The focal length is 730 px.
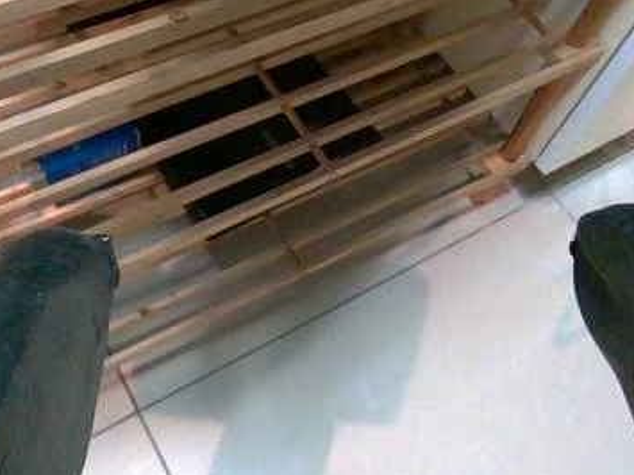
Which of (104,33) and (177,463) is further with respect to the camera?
(177,463)

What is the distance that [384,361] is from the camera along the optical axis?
0.777 m

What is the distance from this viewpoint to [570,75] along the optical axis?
2.282 feet

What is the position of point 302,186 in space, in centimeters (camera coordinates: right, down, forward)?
(-1.3, -4.2, 58.7)

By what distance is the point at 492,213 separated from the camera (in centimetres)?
86.3

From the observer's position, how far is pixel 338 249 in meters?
0.805

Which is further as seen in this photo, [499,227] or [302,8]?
[499,227]

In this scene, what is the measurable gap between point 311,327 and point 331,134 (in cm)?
26.4

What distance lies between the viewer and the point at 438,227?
2.782 feet

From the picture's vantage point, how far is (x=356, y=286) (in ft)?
2.649

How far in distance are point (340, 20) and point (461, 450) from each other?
1.656ft

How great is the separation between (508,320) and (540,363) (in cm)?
5.6

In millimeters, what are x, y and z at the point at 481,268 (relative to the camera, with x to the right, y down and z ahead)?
(189, 35, 834)

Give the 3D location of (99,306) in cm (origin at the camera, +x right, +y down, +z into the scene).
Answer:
(-2.8, 0.9, 9.1)

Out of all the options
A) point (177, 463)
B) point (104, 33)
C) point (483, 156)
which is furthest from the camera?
point (483, 156)

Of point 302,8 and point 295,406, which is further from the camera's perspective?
point 295,406

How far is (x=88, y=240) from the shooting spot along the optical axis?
90 mm

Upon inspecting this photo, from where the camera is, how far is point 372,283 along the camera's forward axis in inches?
31.91

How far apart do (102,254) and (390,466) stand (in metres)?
0.686

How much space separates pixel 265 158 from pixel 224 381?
274 millimetres

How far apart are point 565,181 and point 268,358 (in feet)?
1.409

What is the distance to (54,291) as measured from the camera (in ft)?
0.244

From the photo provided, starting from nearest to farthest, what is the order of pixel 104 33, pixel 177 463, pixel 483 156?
pixel 104 33, pixel 177 463, pixel 483 156
